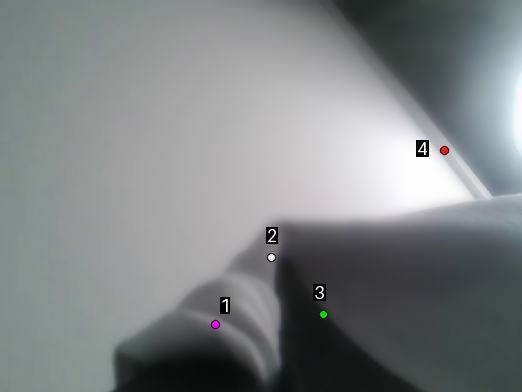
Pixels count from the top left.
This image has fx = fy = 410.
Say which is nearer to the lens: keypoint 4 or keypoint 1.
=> Keypoint 1.
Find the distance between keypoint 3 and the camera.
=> About 8.6 centimeters.
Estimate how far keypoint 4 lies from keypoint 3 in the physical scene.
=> About 145.6 centimeters.
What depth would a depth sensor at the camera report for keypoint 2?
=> About 11.5 centimeters.
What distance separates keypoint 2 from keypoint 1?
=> About 3.6 centimeters.
